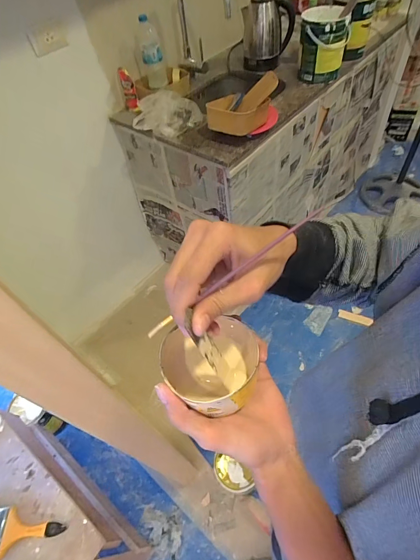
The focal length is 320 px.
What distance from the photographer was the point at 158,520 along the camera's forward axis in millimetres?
1232

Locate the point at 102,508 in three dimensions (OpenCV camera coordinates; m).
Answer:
(-0.357, 0.759, 1.088)

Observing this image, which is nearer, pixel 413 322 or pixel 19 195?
pixel 413 322

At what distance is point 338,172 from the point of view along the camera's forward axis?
213.3cm

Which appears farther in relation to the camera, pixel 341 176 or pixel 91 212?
pixel 341 176

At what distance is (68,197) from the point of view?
149.4 cm

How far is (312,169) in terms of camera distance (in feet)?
5.603

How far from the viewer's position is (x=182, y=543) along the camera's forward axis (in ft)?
3.912

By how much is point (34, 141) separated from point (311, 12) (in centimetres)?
123.7

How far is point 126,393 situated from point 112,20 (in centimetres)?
153.0

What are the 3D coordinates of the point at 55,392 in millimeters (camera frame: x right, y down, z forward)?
(-200, 146, 425)

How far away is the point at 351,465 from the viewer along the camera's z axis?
1.036ft

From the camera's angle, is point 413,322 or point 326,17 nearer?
point 413,322

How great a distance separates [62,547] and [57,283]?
1.148 meters

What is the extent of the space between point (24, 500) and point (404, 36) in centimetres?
299.7

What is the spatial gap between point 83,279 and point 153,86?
978 millimetres

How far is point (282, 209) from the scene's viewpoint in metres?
1.572

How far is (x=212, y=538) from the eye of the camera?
120.0 centimetres

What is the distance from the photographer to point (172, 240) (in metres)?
1.745

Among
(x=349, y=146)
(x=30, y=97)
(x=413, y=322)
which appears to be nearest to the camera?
(x=413, y=322)

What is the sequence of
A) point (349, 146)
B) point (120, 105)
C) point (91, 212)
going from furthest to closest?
1. point (349, 146)
2. point (91, 212)
3. point (120, 105)

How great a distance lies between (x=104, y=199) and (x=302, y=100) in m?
1.006

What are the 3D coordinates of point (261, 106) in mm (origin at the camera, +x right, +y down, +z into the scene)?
(174, -579, 1065)
